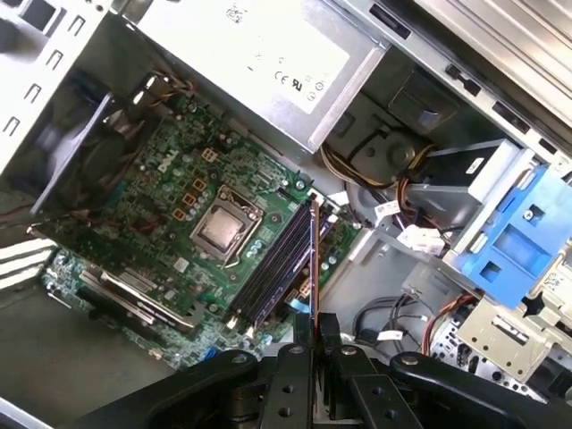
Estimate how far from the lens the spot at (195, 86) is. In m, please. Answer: ~0.291 m
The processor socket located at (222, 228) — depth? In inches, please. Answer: ~14.1 in
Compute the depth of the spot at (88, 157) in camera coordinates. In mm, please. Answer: ~234 mm
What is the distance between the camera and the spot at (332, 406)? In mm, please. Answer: ~117 mm
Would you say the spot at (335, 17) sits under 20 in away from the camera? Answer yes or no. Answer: yes
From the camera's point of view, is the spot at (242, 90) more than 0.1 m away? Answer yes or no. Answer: yes
